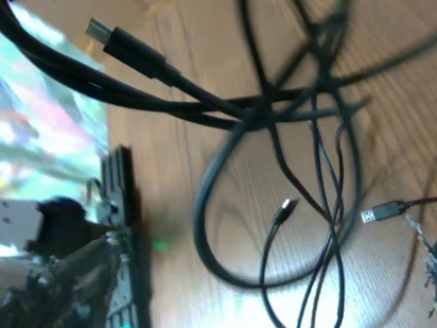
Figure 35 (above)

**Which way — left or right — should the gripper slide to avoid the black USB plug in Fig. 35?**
Left.

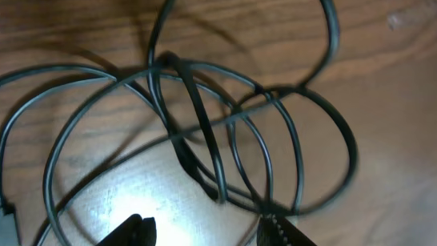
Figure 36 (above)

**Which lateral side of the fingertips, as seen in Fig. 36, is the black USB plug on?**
Left.

